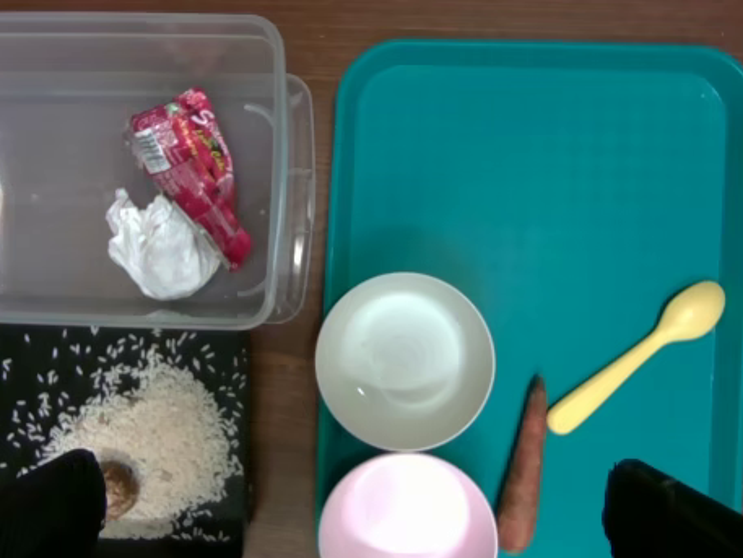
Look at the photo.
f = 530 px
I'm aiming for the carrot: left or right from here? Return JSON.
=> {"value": "right"}
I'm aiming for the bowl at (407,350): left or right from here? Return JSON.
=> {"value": "right"}
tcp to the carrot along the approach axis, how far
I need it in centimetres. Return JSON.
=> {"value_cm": 19.9}
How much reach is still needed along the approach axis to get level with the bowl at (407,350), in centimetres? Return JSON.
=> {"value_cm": 26.8}
